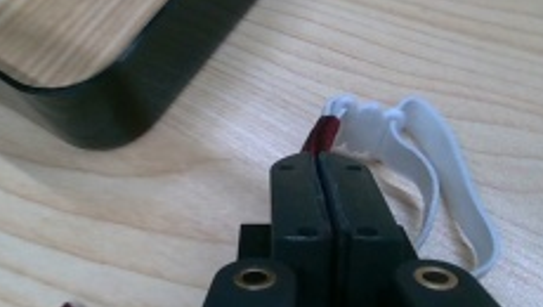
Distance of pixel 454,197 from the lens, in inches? roughly 5.1 inches
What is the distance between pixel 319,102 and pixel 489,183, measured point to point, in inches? roughly 2.0 inches
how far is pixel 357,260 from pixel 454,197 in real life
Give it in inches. roughly 2.4 inches
